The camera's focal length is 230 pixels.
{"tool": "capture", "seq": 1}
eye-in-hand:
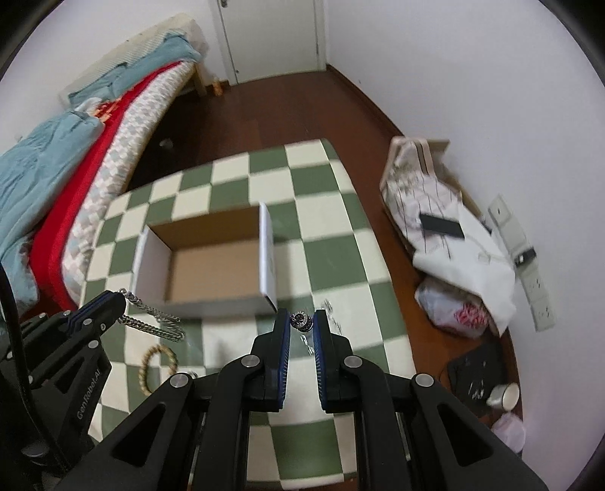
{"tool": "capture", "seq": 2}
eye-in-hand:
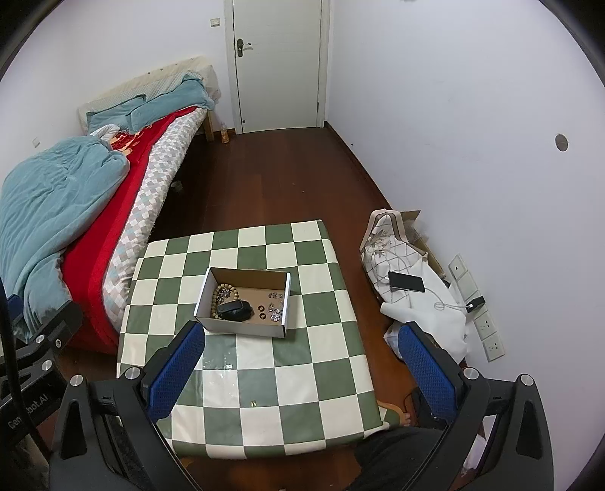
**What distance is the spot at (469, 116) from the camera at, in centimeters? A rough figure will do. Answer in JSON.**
{"result_cm": 56}

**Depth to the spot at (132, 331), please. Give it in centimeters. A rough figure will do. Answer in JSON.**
{"result_cm": 45}

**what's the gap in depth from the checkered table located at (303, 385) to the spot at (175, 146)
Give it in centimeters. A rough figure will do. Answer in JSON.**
{"result_cm": 66}

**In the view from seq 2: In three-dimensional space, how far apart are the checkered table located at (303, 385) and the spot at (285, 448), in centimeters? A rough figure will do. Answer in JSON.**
{"result_cm": 14}

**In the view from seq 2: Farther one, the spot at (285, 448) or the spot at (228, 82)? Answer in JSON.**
{"result": "spot at (228, 82)"}

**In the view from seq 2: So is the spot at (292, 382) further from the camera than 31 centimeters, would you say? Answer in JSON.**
{"result": true}

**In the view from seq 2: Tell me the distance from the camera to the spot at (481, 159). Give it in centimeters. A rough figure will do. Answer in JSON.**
{"result_cm": 58}

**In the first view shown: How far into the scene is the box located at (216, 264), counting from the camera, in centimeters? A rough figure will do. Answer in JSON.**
{"result_cm": 33}

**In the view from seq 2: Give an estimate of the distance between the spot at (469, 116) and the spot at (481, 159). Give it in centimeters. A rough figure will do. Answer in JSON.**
{"result_cm": 17}

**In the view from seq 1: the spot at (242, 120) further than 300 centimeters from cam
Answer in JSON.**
{"result": false}

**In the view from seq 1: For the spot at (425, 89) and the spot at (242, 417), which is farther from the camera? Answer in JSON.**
{"result": "spot at (425, 89)"}

